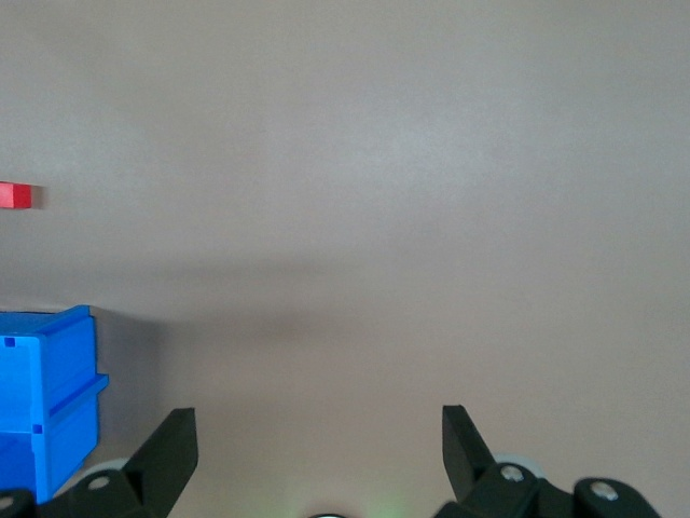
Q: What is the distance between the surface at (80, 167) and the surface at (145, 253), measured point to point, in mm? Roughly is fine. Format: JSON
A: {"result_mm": 160}
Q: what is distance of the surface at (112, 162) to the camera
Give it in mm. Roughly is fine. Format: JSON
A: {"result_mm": 632}
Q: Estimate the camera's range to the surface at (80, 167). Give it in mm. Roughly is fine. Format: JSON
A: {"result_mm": 634}
